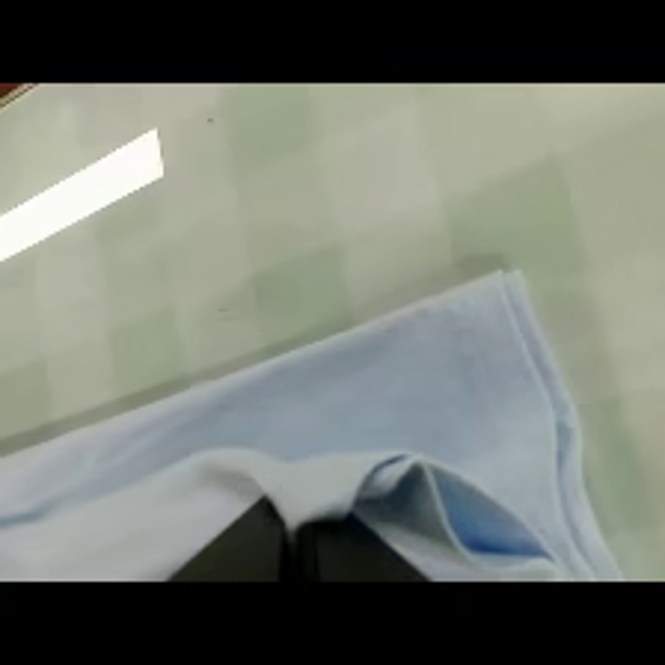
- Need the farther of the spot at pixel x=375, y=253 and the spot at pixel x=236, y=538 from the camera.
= spot at pixel x=375, y=253
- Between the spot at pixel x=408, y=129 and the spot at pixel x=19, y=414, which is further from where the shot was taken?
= spot at pixel x=19, y=414
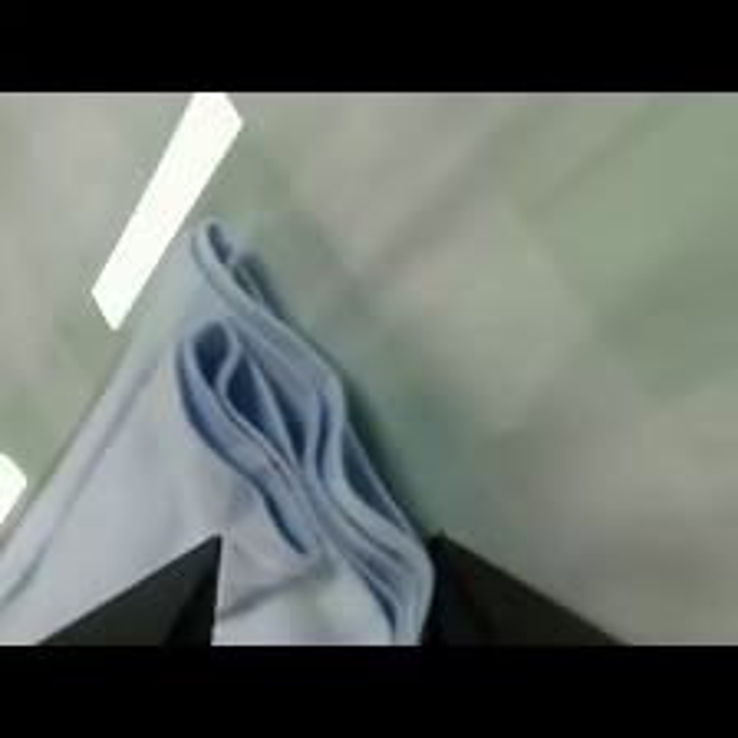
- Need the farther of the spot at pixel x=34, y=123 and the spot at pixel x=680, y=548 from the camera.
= spot at pixel x=34, y=123
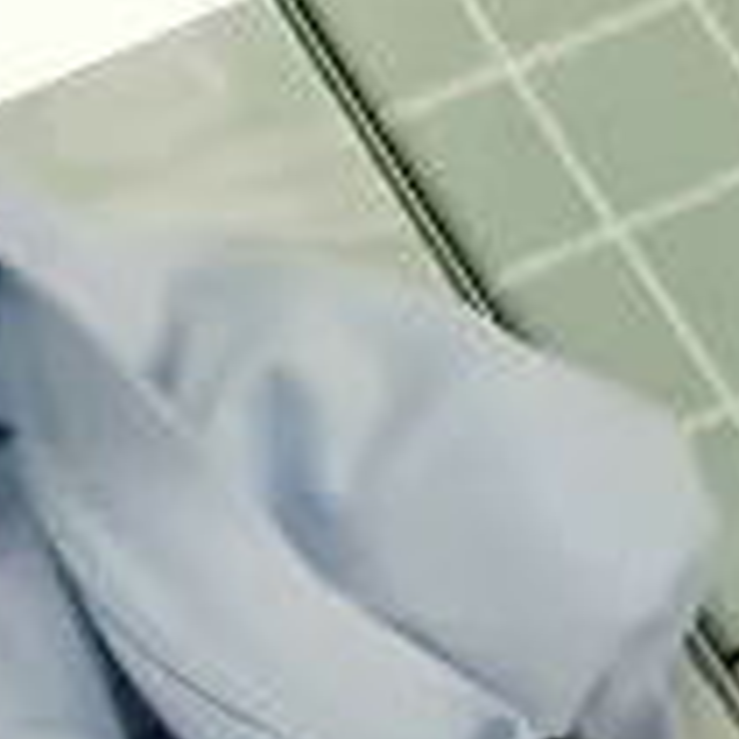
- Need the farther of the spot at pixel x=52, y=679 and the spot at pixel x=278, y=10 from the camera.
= spot at pixel x=278, y=10
